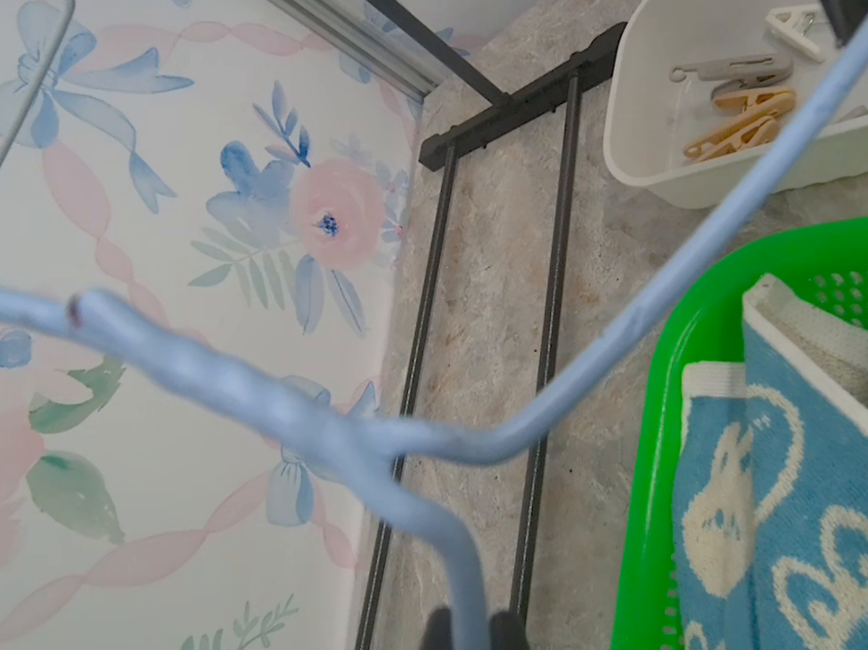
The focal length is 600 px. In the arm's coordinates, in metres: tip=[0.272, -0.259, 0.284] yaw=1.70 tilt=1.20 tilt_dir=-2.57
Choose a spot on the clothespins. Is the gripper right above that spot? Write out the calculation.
Clothespins: at (746, 126)
Spot straight below the gripper: (835, 648)
Gap right in the picture ≈ -0.025 m
Gap up in the picture ≈ 0.295 m
Picture right, in the arm's axes = (cos(yaw), sin(yaw)) = (cos(1.70), sin(1.70)) = (-0.129, 0.992)
Picture up, in the arm's axes = (-sin(yaw), cos(yaw)) = (-0.992, -0.129)
Move = gap right * picture right + gap up * picture up = -0.025 * (-0.129, 0.992) + 0.295 * (-0.992, -0.129) = (-0.289, -0.063) m
New position = tip + move = (0.272, -0.259) + (-0.289, -0.063) = (-0.017, -0.322) m
Distance to move = sqrt((-0.289)^2 + (-0.063)^2) = 0.296 m
Lined up (within 0.02 m)? 0.296 >= 0.02, so no
